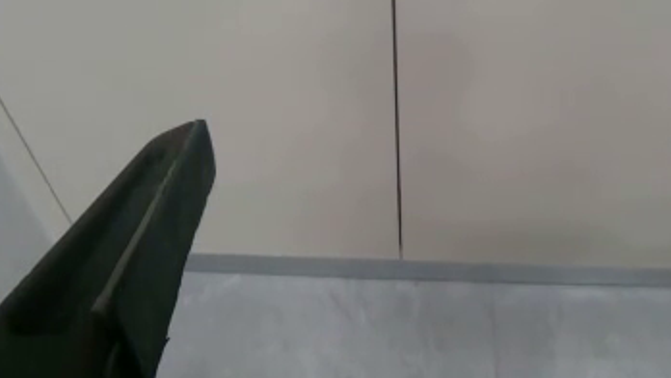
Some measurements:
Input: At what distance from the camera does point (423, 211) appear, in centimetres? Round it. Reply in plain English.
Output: Maybe 71 cm.
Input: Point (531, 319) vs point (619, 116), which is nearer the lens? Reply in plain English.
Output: That's point (619, 116).
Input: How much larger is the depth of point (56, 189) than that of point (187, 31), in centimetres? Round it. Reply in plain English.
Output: Looks like 19 cm.
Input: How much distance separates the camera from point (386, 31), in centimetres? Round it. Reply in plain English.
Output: Around 54 cm.
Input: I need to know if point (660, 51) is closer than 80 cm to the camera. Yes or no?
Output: yes
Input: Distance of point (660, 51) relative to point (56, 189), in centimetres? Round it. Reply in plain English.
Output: Straight line: 66 cm.
